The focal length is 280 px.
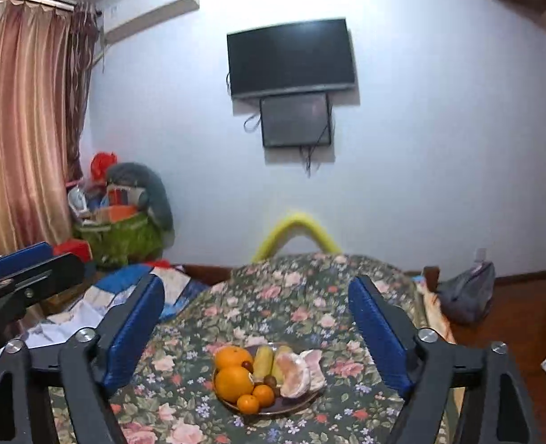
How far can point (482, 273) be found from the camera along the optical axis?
123.3cm

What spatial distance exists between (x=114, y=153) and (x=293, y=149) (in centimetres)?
139.4

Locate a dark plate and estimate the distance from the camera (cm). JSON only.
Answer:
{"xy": [301, 403], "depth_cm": 36.2}

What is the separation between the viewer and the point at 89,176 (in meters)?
1.847

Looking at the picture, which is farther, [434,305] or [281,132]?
[281,132]

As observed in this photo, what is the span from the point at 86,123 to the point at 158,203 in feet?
3.491

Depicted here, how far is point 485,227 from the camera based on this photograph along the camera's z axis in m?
1.405

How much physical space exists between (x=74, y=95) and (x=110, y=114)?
1.186ft

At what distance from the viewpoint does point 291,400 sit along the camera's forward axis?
383mm

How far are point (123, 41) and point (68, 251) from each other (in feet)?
5.612

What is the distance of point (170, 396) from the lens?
37.8 centimetres

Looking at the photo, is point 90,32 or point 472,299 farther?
point 90,32

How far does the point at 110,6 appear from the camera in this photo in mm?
1471

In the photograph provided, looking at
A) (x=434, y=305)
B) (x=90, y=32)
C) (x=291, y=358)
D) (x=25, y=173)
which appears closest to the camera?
(x=291, y=358)

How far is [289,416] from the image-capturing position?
13.89 inches

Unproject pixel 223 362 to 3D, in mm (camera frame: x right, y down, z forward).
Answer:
(-82, 242, 426)

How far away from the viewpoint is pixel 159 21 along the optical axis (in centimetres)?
150.8

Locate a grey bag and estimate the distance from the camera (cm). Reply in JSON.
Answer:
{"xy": [468, 292], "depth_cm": 118.3}

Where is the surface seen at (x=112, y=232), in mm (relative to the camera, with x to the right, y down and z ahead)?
(-980, 73, 1499)
